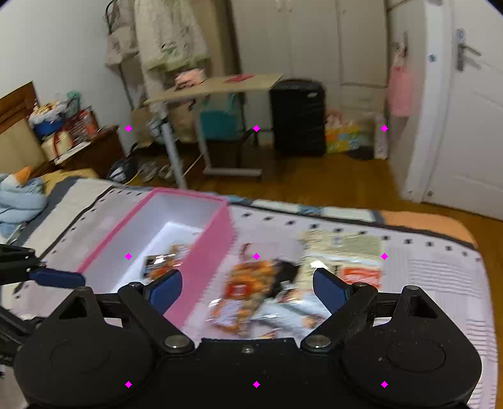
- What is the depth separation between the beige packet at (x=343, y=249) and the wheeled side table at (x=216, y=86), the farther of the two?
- around 54.1 cm
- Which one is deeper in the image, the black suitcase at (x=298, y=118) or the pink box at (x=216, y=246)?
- the black suitcase
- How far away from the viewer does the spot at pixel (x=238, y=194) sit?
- around 136.0 cm
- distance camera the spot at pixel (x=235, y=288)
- around 38.0 cm
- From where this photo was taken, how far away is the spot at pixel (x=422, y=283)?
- around 34.5 cm
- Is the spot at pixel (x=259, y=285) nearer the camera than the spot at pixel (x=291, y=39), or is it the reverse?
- the spot at pixel (x=259, y=285)
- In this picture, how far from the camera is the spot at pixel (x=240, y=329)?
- around 32.5 cm
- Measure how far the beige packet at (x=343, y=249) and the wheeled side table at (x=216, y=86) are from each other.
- around 85.7 cm
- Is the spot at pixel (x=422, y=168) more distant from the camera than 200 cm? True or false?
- false
